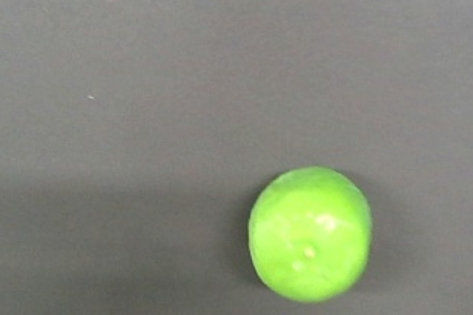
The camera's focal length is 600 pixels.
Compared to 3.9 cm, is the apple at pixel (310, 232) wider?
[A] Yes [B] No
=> A
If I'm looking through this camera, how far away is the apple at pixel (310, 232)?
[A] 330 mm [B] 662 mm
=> A
